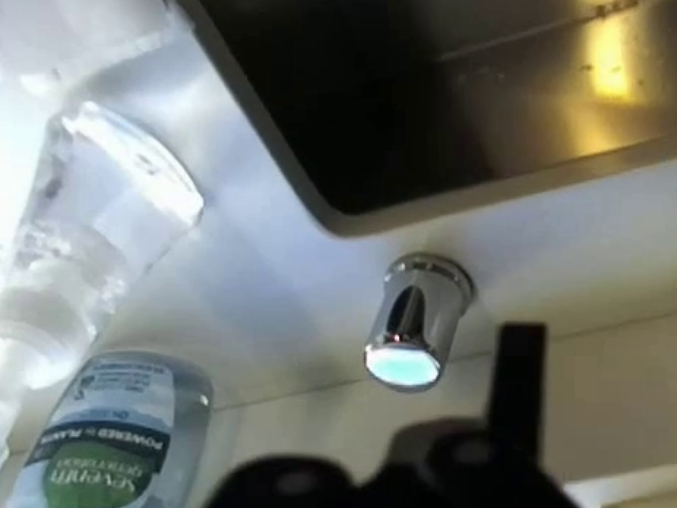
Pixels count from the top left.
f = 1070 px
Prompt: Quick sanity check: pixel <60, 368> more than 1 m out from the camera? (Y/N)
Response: N.

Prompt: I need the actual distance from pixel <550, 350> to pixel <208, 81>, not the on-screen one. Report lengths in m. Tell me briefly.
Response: Straight-line distance, pixel <550, 350> to pixel <208, 81>: 0.225 m.

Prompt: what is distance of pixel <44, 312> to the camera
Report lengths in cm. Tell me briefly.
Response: The depth of pixel <44, 312> is 46.7 cm.

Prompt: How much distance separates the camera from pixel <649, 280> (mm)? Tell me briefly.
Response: From the viewpoint of this photo, pixel <649, 280> is 542 mm away.

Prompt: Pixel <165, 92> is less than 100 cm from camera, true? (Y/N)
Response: Y.

